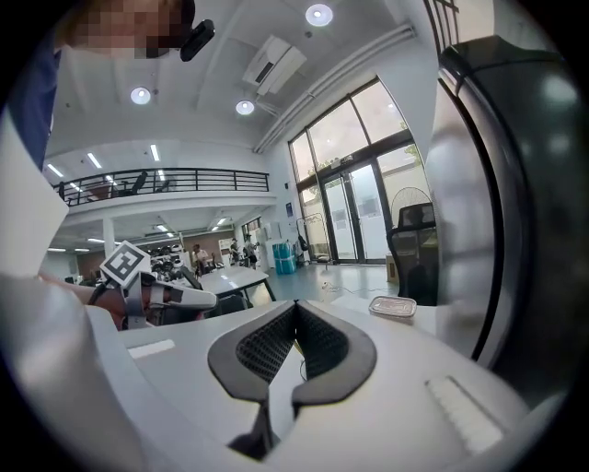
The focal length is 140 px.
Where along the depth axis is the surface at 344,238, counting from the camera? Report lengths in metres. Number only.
3.55

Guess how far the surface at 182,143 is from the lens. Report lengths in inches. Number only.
135

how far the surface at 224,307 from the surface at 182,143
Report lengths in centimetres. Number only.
538

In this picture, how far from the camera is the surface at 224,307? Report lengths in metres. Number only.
1.16

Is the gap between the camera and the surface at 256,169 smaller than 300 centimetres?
No.

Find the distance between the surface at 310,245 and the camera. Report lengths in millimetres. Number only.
4475

